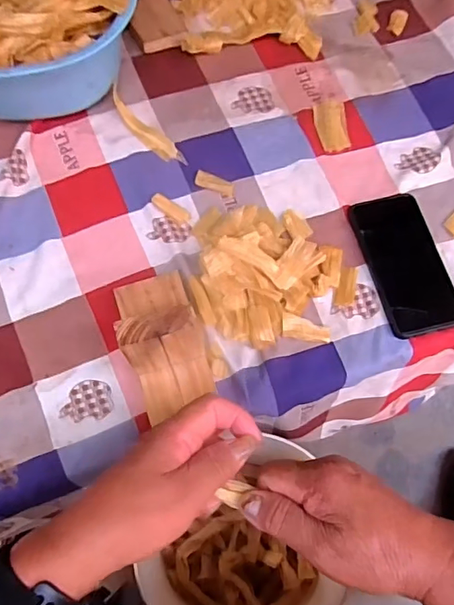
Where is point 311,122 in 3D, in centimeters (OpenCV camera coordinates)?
(10.3, -20.6, 61.9)

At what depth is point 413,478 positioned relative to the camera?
77.7 centimetres

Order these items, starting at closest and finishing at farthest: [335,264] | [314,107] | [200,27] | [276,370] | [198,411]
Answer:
[198,411] → [276,370] → [335,264] → [314,107] → [200,27]

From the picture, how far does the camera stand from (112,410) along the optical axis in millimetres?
469

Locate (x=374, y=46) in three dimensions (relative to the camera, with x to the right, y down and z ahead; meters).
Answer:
(0.188, -0.312, 0.664)

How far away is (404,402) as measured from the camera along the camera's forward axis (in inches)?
27.01

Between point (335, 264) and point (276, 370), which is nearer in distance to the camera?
point (276, 370)

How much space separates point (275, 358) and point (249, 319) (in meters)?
0.048

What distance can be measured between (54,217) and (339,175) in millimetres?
323

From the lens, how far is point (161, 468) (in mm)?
279

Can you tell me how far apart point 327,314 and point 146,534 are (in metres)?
0.311

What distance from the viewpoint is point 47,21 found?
0.529m

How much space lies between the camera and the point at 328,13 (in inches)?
27.36

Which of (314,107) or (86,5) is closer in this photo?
(86,5)

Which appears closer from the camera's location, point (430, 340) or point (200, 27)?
point (430, 340)

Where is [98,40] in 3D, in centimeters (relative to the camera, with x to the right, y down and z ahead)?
(-12.8, -25.8, 55.3)

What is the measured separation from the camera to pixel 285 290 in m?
0.513

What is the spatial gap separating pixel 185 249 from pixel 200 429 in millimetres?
272

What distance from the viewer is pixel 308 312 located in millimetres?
514

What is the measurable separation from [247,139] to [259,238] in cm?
15.9

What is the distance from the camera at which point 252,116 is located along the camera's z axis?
627mm

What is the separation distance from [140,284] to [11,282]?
0.141m

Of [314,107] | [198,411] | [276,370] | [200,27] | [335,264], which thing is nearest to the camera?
[198,411]
